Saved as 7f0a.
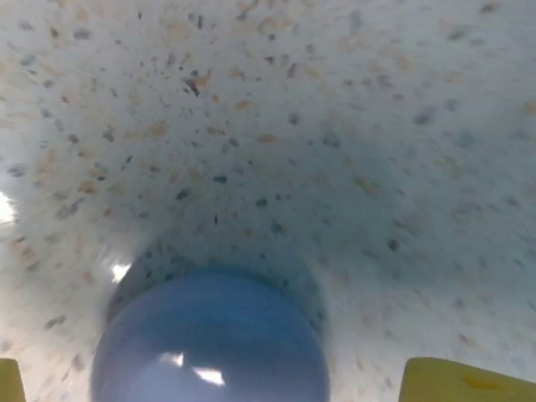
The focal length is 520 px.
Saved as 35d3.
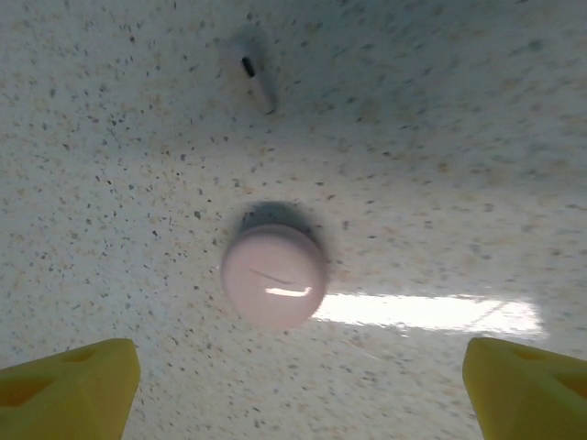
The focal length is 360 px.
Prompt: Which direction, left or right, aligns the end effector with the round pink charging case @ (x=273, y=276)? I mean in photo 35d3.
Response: left

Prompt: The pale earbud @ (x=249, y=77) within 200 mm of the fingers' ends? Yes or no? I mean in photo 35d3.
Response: yes

